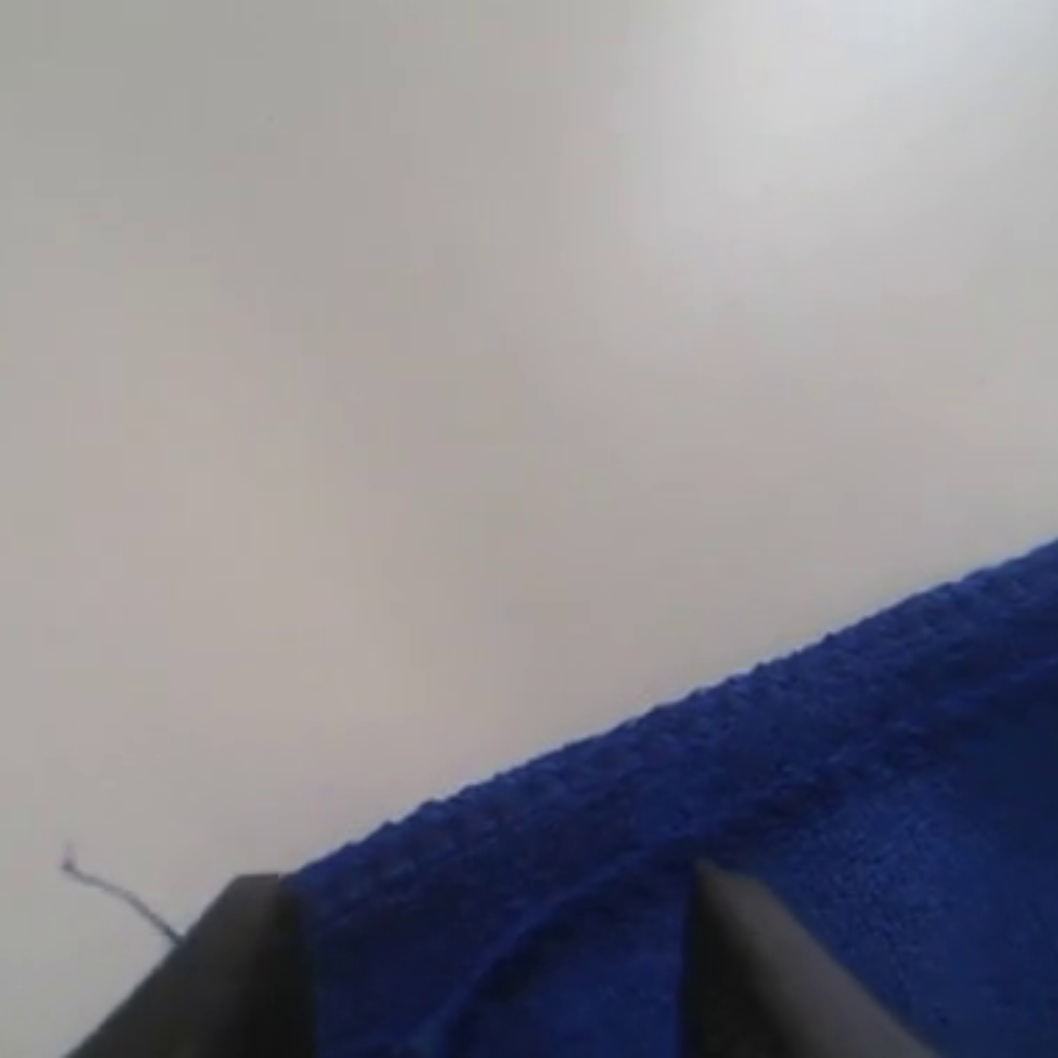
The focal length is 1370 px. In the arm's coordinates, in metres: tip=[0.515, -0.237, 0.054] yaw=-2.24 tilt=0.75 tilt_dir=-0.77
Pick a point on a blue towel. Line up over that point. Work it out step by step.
Blue towel: at (1056, 794)
Going straight down, the gripper lands at: (467, 1003)
Offset right in the image: about 0.068 m
Offset up in the image: about 0.024 m
Image right, in the arm's axes = (cos(yaw), sin(yaw)) = (cos(-2.24), sin(-2.24)) = (-0.620, -0.784)
Image up, in the arm's axes = (-sin(yaw), cos(yaw)) = (0.784, -0.620)
Move = offset right * image right + offset up * image up = 0.068 * (-0.620, -0.784) + 0.024 * (0.784, -0.620) = (-0.023, -0.068) m
Goal = tip + move = (0.515, -0.237) + (-0.023, -0.068) = (0.492, -0.305) m
Distance to move = sqrt((-0.023)^2 + (-0.068)^2) = 0.072 m
Lined up already (within 0.02 m)? 0.072 >= 0.02, so no
